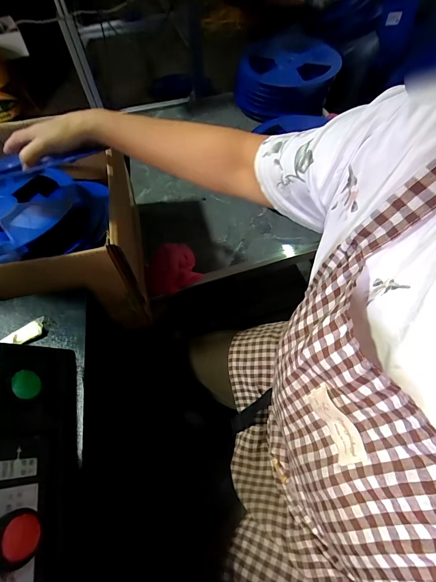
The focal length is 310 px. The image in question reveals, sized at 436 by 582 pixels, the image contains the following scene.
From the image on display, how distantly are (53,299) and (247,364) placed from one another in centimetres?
35.2

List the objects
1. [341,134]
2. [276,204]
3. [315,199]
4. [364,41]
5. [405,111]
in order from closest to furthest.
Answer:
[405,111] → [341,134] → [315,199] → [276,204] → [364,41]

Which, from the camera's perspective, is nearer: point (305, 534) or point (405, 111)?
point (405, 111)

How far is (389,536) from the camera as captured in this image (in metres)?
0.208

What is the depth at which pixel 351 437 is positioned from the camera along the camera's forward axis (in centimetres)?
24.7

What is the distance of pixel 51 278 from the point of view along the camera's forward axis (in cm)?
46.0

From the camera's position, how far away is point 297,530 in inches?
16.83

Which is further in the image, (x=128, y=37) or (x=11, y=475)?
(x=128, y=37)

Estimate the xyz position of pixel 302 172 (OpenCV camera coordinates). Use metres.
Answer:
(0.082, -0.115, 0.297)

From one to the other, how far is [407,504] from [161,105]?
1.946 meters

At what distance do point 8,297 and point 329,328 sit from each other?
477 millimetres

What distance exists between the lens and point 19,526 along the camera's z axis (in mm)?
284

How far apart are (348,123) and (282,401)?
0.268m

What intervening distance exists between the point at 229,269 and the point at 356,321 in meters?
0.511

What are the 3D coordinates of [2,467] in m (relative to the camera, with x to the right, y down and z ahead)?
(-0.214, 0.175, 0.304)

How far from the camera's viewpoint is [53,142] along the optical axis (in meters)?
0.390

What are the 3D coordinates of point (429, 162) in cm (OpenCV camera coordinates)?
(14.0, -8.5, 20.2)

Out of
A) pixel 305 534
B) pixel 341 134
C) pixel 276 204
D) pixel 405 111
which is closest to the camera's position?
pixel 405 111

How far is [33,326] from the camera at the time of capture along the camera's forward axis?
0.437 metres

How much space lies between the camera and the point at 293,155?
1.015 feet

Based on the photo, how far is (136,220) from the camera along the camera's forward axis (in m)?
0.907

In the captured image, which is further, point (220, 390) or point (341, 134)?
point (220, 390)

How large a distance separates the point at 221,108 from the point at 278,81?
0.793 ft
